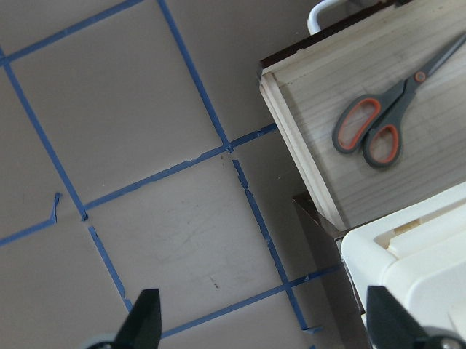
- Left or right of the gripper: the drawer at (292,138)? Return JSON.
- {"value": "right"}
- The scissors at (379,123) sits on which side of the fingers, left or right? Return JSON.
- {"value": "right"}
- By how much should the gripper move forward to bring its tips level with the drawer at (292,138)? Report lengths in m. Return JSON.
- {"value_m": 0.238}
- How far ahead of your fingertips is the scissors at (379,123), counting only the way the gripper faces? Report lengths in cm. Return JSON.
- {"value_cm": 24.7}
